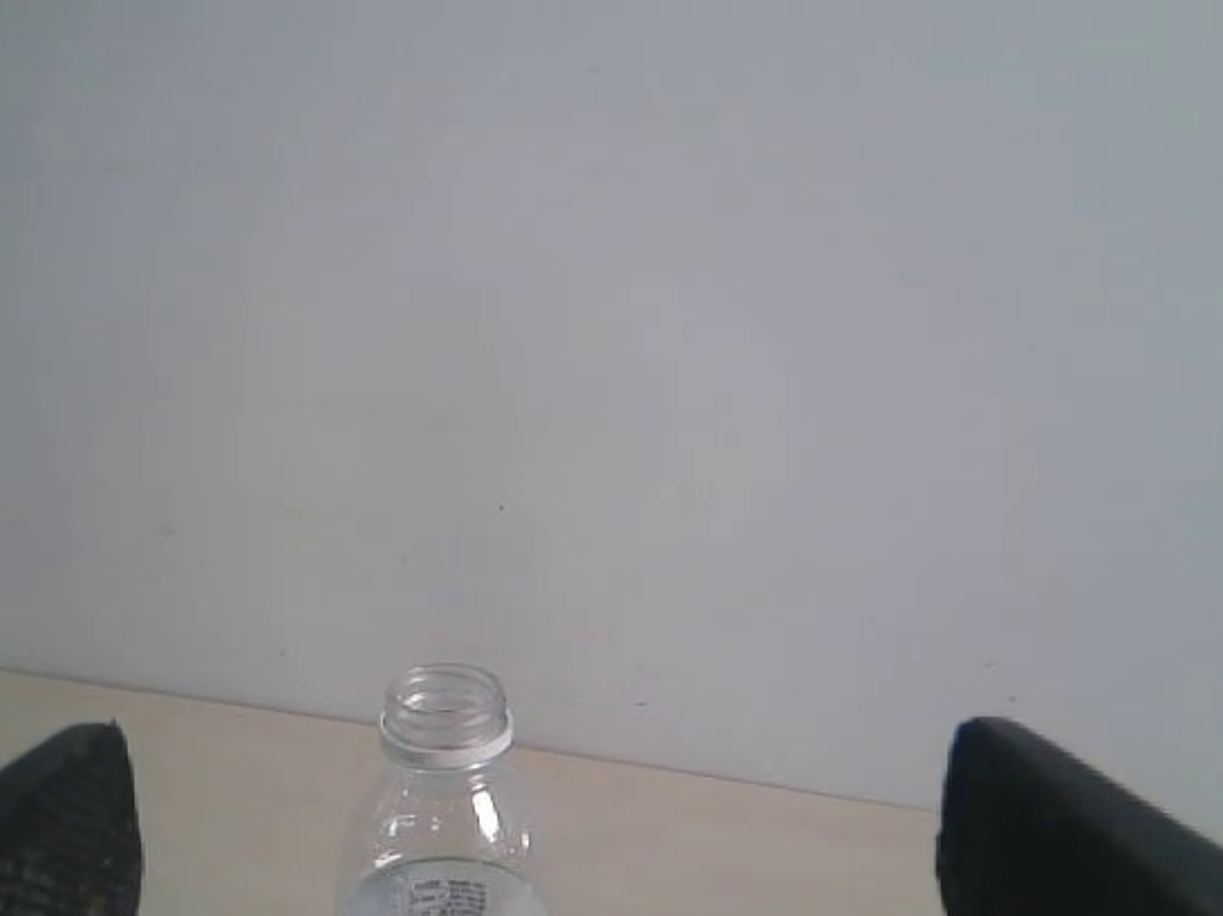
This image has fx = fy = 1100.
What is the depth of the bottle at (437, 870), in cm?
34.8
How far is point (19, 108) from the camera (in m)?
0.620
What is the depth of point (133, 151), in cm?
61.7
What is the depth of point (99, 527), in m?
0.720
